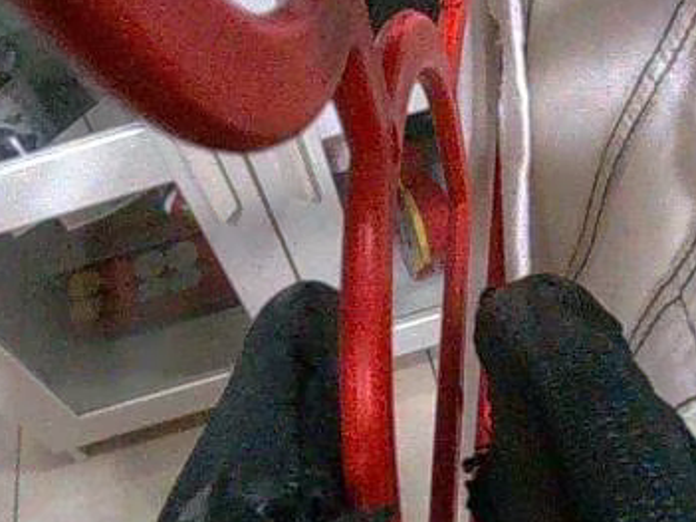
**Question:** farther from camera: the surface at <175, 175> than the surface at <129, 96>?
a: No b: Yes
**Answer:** b

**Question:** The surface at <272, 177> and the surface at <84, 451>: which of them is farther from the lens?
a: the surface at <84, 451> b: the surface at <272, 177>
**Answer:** a

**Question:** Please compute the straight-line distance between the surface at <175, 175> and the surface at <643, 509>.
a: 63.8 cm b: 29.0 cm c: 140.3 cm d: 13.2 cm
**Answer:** a

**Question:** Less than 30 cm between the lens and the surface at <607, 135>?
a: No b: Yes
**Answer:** b

